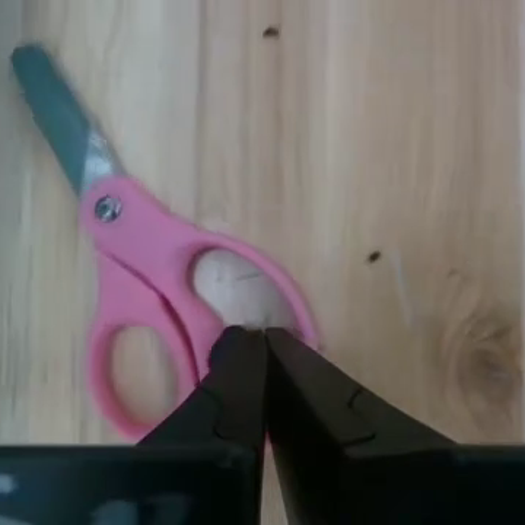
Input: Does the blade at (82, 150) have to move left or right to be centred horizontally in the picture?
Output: Right.
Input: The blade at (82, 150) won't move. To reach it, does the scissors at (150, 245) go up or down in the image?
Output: Up.
